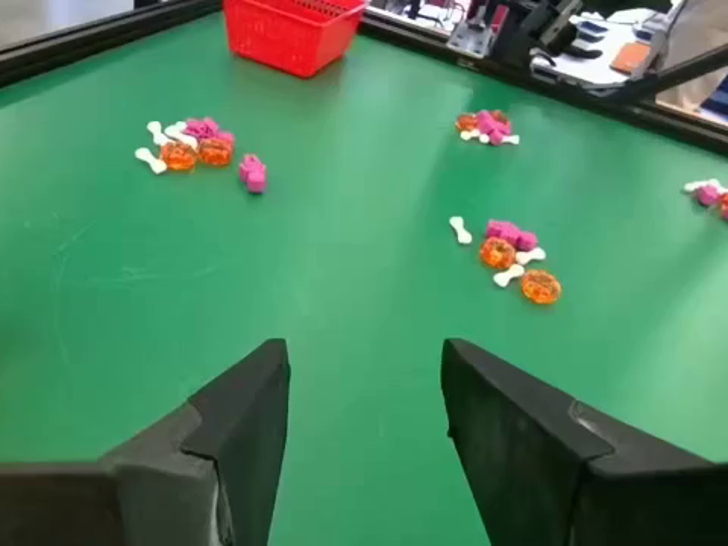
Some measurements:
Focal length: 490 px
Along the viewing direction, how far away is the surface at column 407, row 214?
Close to 13.9 in.

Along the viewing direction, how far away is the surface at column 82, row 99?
Close to 13.9 in.

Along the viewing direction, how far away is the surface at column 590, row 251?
Close to 15.1 in.

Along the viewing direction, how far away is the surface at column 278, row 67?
Close to 19.3 in.

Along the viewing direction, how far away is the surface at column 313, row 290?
Close to 10.5 in.

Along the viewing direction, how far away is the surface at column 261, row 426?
Close to 3.0 in.

